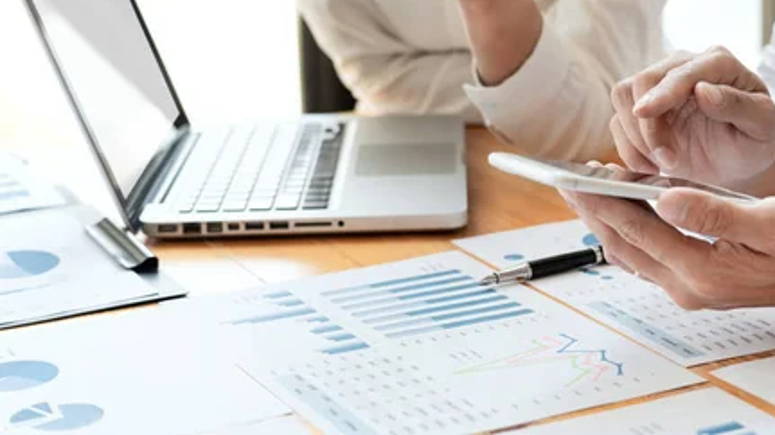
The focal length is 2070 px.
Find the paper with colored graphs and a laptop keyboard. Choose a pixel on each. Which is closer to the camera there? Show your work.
Paper with colored graphs: at (657, 308), depth ≈ 124.0 cm
Laptop keyboard: at (261, 169), depth ≈ 148.7 cm
Compare the depths: 124.0 < 148.7
Closer: paper with colored graphs
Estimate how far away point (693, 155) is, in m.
1.330
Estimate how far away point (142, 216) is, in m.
1.387
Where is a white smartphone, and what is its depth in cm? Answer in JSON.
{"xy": [599, 178], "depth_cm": 114.6}
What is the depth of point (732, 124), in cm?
131.5
